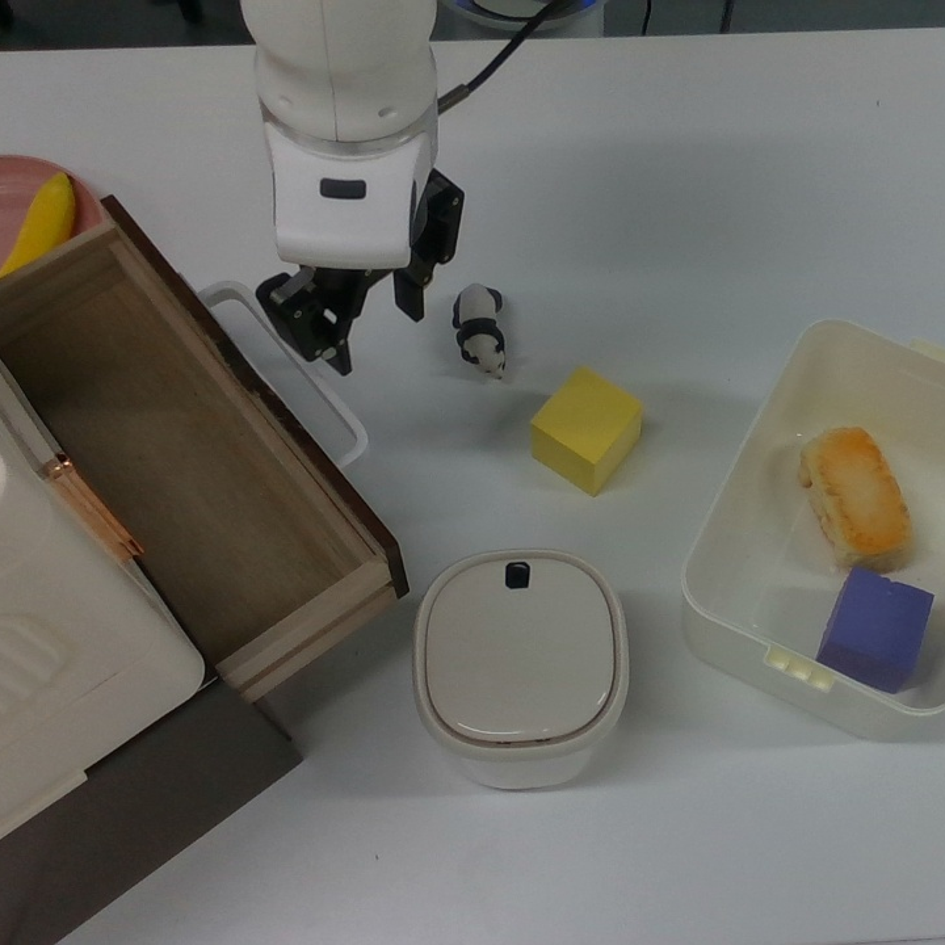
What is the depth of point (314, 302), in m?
0.71
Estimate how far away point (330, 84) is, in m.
0.53
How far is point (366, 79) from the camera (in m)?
0.52
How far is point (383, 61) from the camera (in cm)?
51.8
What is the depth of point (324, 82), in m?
0.52
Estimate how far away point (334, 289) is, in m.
0.68
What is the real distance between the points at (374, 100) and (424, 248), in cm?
20.8
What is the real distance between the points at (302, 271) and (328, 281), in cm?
1.6
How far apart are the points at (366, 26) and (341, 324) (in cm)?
24.1
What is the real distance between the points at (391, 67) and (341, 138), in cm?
4.8
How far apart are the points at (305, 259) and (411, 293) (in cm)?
20.3
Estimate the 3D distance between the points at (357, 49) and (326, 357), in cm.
26.2
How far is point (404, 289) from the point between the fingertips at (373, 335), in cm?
3.7
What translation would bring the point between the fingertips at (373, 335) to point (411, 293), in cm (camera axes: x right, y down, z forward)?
2.7, -2.6, -0.9
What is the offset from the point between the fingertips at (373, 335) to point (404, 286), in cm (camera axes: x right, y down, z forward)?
2.3, -3.0, -1.1
